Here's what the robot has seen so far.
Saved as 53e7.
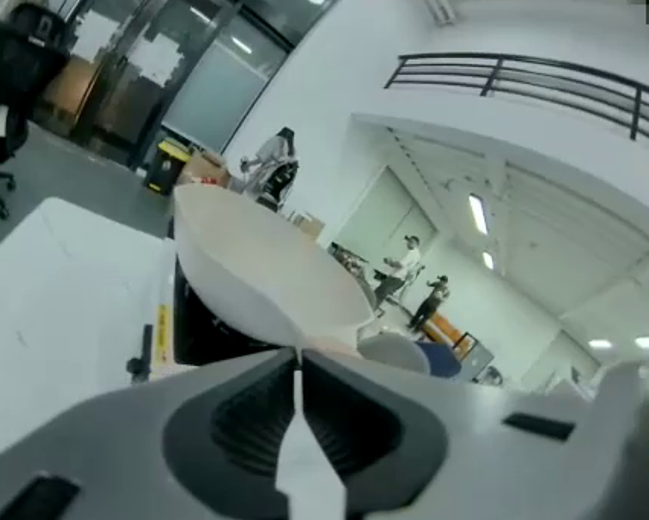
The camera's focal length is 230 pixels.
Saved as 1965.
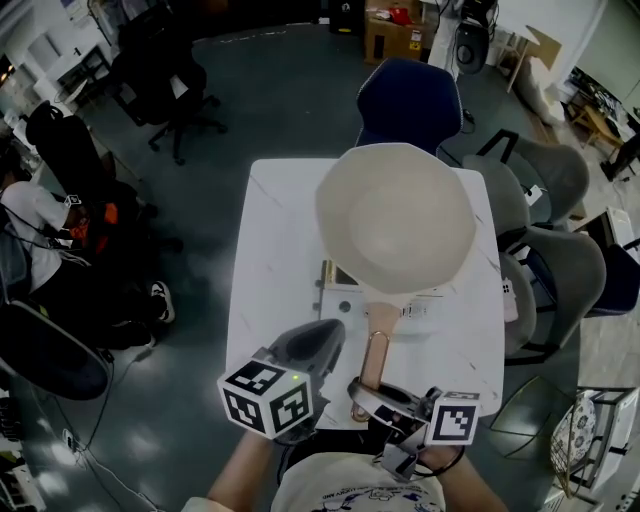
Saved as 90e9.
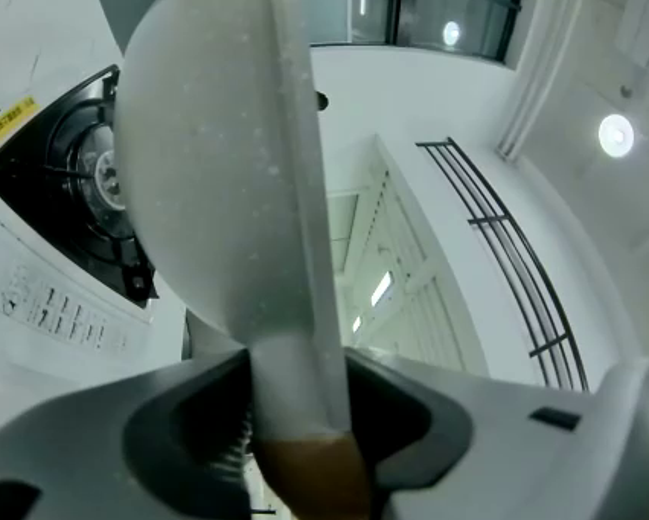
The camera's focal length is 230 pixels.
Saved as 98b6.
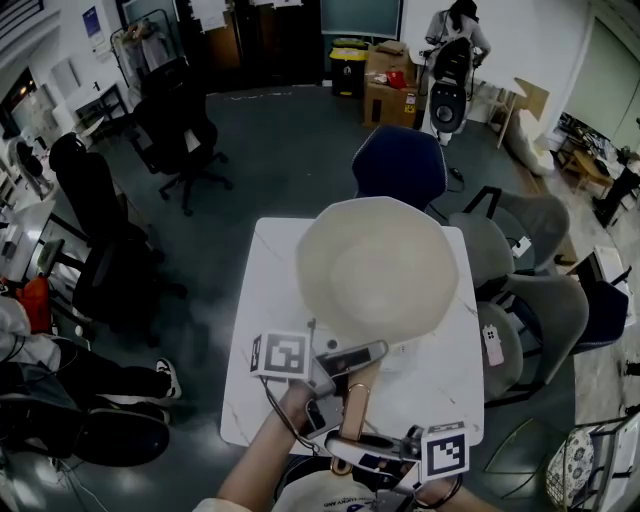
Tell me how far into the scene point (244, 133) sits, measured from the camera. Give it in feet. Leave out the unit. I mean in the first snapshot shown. 8.0
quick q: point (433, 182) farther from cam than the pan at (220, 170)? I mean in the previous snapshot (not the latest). yes
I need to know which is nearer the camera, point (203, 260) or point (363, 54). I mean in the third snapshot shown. point (203, 260)
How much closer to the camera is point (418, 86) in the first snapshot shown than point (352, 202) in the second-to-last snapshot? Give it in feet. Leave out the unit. 5.8
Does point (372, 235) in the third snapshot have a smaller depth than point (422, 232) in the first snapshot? yes
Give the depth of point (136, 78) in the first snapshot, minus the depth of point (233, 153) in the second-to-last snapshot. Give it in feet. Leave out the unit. 4.9
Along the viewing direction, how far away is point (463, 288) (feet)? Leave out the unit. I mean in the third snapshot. 6.2
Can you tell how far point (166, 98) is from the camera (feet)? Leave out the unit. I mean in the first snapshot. 6.2
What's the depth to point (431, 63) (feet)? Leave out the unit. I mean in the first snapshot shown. 7.8
